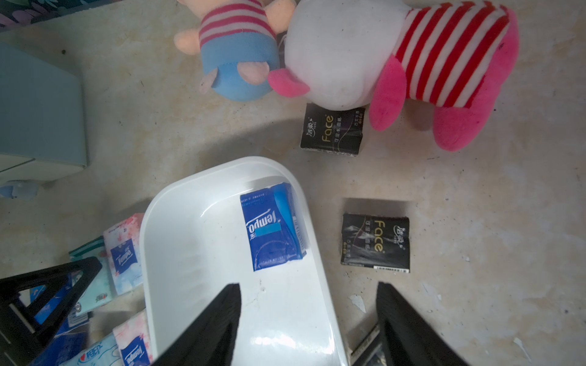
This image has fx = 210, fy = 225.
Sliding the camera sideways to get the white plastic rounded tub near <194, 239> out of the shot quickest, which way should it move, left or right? right
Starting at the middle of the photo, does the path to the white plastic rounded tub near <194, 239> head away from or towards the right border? away from
